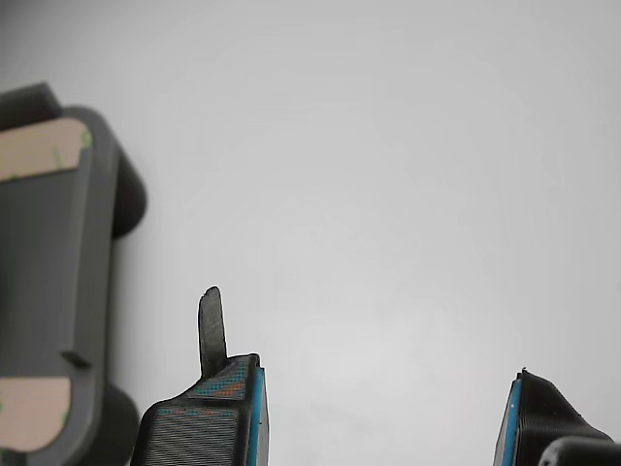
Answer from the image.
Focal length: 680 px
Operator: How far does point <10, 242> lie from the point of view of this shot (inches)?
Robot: 10.7 in, roughly.
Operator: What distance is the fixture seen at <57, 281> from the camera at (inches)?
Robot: I'd estimate 10.2 in.
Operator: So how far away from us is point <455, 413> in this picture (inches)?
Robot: Approximately 10.4 in.
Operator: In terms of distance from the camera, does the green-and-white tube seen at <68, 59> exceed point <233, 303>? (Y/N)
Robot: I can't find the green-and-white tube in this picture.
